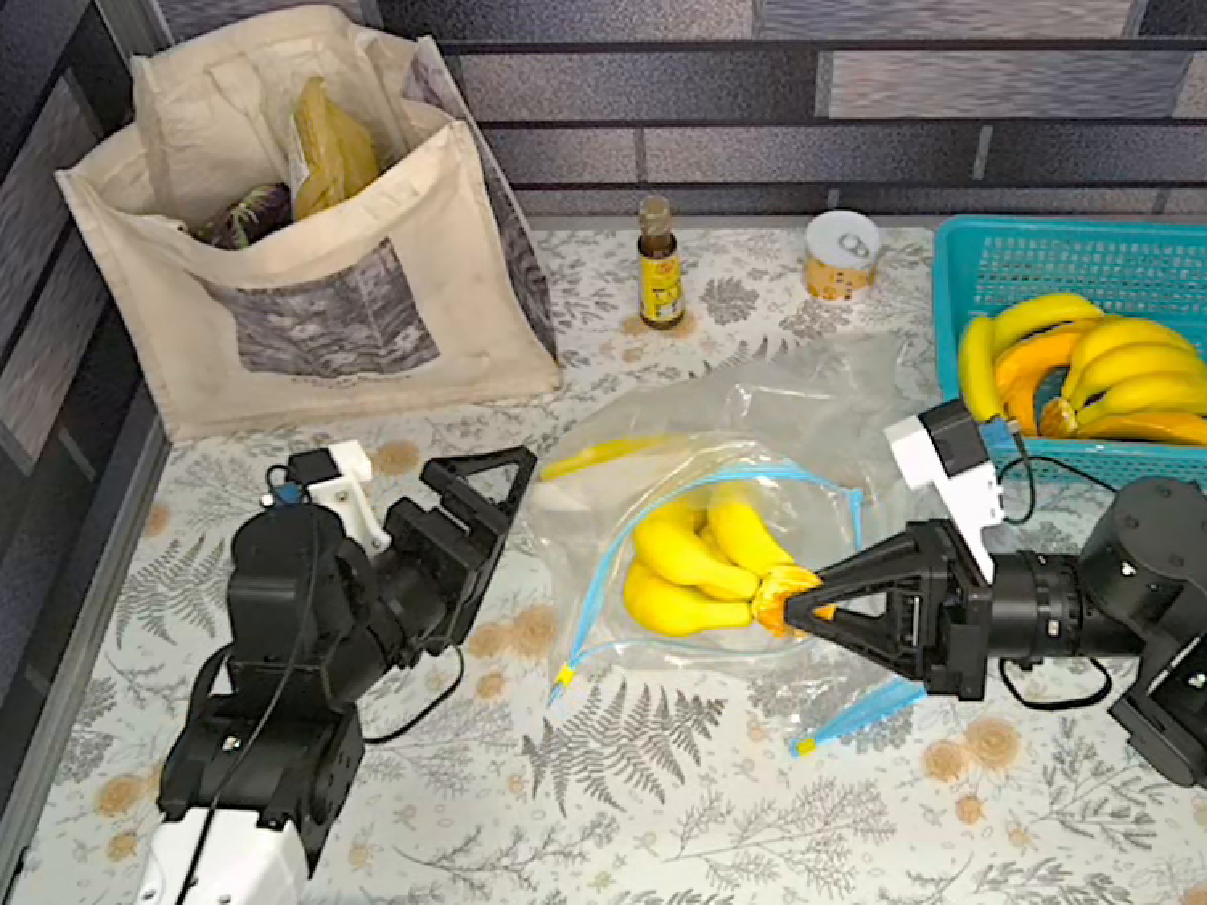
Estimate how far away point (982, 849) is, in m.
0.84
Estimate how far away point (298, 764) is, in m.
0.57
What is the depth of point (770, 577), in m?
0.64
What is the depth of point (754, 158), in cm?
121.4
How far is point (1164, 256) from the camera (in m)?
1.21
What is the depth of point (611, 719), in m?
0.90
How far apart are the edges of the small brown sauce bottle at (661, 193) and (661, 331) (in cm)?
15.2
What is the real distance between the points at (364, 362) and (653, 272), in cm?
27.1
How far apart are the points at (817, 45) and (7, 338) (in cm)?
72.7
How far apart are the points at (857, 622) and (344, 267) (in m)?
0.47
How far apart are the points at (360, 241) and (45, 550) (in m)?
0.39
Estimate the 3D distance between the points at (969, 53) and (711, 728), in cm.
66.1
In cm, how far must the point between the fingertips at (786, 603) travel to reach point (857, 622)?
4.4
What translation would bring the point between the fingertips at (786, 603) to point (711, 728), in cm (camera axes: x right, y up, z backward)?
-4.6, -15.5, -24.9
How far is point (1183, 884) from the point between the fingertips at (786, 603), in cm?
41.7
